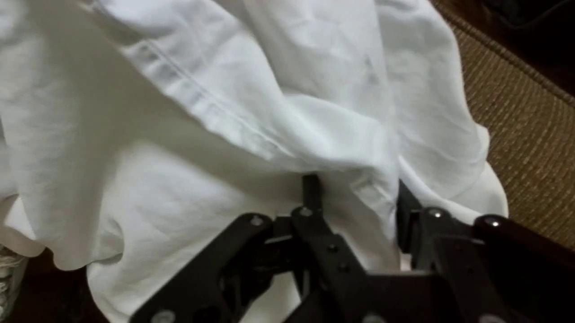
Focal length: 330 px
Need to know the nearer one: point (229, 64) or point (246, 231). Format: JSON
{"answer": "point (246, 231)"}
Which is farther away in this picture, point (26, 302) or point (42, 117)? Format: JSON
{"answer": "point (26, 302)"}
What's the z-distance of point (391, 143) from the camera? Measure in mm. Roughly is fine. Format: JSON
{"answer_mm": 141}
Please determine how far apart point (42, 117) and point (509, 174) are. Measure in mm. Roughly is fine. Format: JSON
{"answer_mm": 235}
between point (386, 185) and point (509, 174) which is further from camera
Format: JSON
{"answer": "point (509, 174)"}
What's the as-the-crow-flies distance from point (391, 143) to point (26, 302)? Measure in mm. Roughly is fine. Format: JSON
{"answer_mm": 394}
